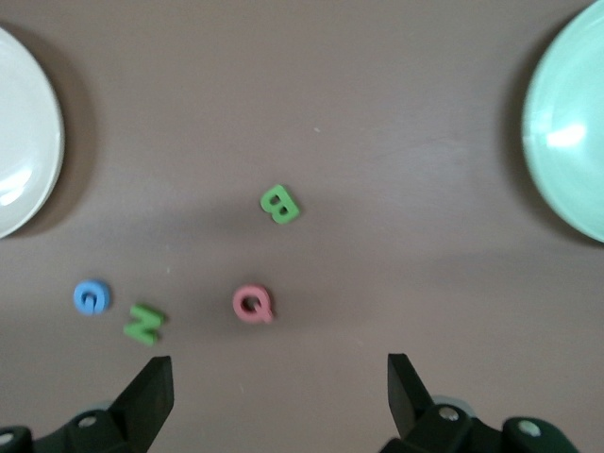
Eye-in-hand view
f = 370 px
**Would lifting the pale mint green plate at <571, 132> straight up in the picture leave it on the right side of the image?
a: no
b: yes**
b

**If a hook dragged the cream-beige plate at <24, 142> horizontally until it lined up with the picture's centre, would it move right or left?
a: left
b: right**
b

